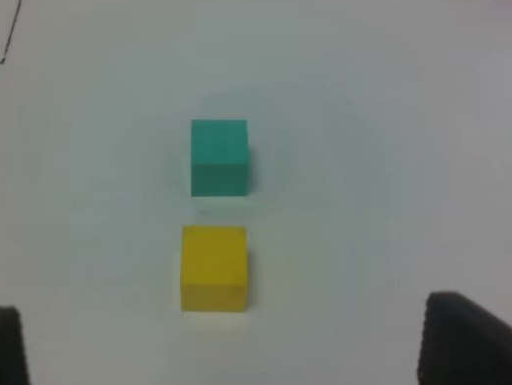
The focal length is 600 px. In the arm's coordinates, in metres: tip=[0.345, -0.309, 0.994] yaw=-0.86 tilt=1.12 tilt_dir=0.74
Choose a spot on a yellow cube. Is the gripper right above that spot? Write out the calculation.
Yellow cube: at (214, 268)
Spot straight below the gripper: below the image
Error right in the image ≈ 0.002 m
Error up in the image ≈ 0.139 m
Image right, in the arm's axes = (cos(yaw), sin(yaw)) = (cos(-0.86), sin(-0.86)) = (0.652, -0.758)
Image up, in the arm's axes = (-sin(yaw), cos(yaw)) = (0.758, 0.652)
Move = error right · image right + error up · image up = 0.002 · (0.652, -0.758) + 0.139 · (0.758, 0.652) = (0.107, 0.089) m
Target = tip + move = (0.345, -0.309) + (0.107, 0.089) = (0.452, -0.220) m
Distance to move = √(0.107² + 0.089²) = 0.139 m
Lined up (within 0.02 m)? 0.139 ≥ 0.02, so no
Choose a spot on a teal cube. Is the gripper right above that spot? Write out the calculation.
Teal cube: at (220, 155)
Spot straight below the gripper: below the image
Error right in the image ≈ 0.011 m
Error up in the image ≈ 0.226 m
Image right, in the arm's axes = (cos(yaw), sin(yaw)) = (cos(-0.86), sin(-0.86)) = (0.652, -0.758)
Image up, in the arm's axes = (-sin(yaw), cos(yaw)) = (0.758, 0.652)
Move = error right · image right + error up · image up = 0.011 · (0.652, -0.758) + 0.226 · (0.758, 0.652) = (0.178, 0.139) m
Target = tip + move = (0.345, -0.309) + (0.178, 0.139) = (0.523, -0.170) m
Distance to move = √(0.178² + 0.139²) = 0.226 m
Lined up (within 0.02 m)? 0.226 ≥ 0.02, so no
